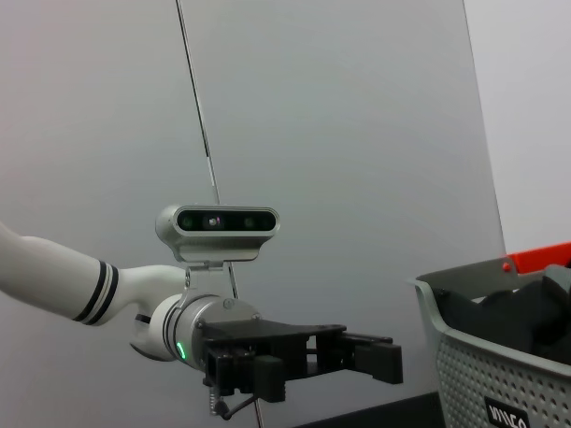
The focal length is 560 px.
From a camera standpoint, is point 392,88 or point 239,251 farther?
point 392,88

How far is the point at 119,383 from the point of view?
2.337 feet

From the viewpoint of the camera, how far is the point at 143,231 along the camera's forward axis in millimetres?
725

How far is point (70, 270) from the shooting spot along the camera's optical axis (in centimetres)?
46.3

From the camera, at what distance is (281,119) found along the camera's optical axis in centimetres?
77.6

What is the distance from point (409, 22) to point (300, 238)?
35.6 centimetres

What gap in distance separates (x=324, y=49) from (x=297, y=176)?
0.18 meters

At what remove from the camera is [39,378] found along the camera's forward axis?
692 millimetres

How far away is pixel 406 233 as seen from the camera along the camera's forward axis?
824 millimetres

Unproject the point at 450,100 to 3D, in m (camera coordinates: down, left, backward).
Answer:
(-0.169, -0.247, -0.849)

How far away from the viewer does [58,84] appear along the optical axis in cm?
70.5

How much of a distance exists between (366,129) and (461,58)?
0.19m

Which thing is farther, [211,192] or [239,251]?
[211,192]

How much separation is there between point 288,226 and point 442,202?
241mm

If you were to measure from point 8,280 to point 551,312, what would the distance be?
426mm

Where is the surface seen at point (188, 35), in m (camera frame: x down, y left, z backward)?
(-0.232, 0.127, -0.744)

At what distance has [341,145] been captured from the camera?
2.620 ft

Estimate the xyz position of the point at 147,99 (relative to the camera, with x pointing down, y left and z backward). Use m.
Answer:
(-0.147, 0.177, -0.730)

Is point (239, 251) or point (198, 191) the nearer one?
point (239, 251)

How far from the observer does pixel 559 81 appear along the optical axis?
712mm

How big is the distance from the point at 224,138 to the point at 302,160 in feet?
0.36
